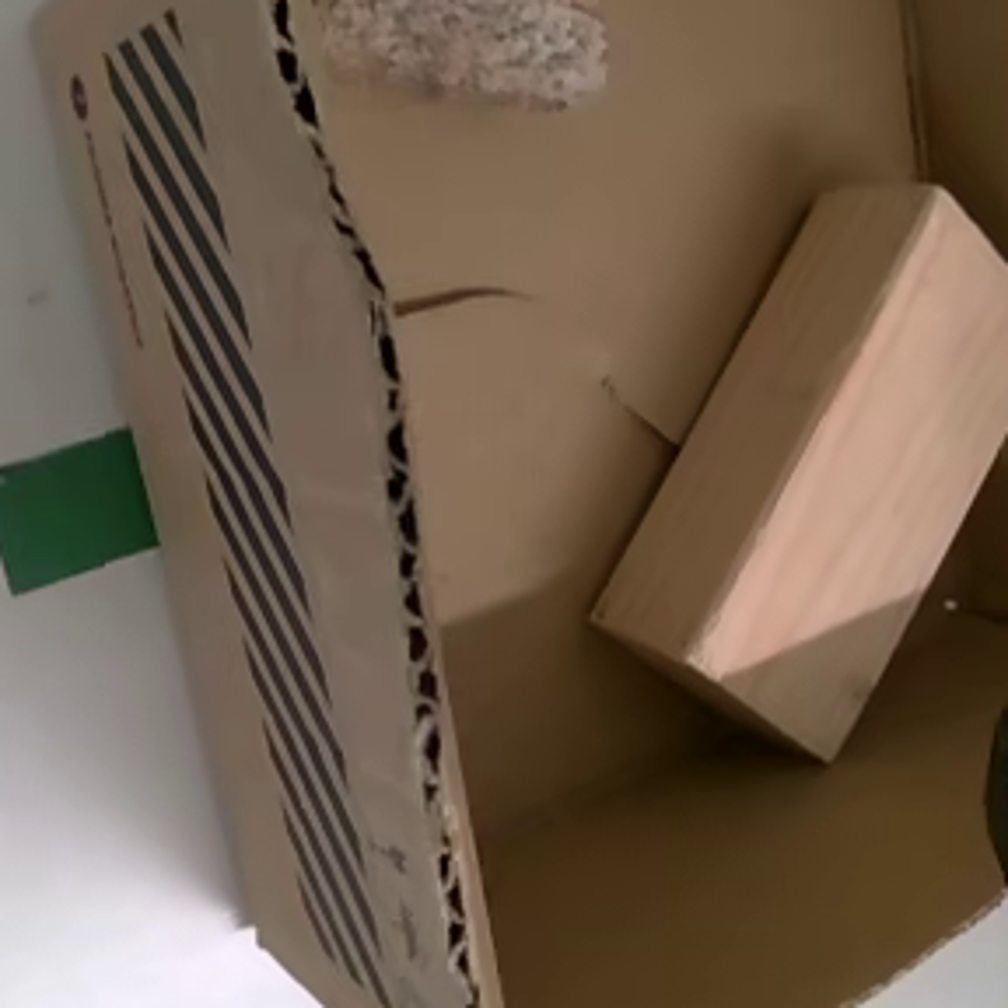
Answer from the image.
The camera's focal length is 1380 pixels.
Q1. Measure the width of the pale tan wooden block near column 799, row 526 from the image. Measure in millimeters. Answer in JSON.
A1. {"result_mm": 68}

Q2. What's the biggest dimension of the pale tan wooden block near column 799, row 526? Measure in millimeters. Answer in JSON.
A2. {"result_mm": 125}

